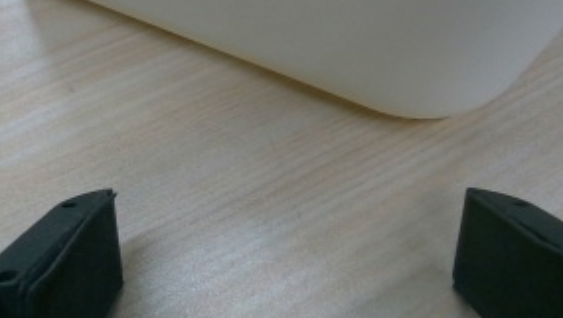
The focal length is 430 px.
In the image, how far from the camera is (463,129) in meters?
0.130

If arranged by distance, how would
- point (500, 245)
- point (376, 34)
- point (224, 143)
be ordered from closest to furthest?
point (500, 245) → point (376, 34) → point (224, 143)

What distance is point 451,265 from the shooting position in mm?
108

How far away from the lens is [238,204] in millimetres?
112

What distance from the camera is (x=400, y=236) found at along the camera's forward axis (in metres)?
0.111

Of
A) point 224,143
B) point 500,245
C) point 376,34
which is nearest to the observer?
point 500,245

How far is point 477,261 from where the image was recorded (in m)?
0.086

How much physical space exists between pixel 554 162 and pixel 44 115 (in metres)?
0.148

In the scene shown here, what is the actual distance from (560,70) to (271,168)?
0.101 m

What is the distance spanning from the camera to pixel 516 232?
76 millimetres

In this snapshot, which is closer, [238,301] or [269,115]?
[238,301]

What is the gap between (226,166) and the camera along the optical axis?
0.387 ft

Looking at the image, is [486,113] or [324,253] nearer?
[324,253]

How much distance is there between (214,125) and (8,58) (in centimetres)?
7.3

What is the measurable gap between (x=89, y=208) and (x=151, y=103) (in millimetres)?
58

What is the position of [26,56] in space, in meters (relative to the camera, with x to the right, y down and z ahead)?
(-0.083, -0.033, 0.135)

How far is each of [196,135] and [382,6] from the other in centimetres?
6.0

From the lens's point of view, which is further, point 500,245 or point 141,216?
point 141,216

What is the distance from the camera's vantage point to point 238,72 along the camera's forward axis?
13.6 cm

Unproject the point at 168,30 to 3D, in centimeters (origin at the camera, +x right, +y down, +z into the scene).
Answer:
(-3.6, -4.0, 13.5)

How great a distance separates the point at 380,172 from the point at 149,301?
69mm

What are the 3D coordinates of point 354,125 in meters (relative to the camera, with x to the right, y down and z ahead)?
(0.021, -0.010, 0.128)

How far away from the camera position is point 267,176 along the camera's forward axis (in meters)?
0.117
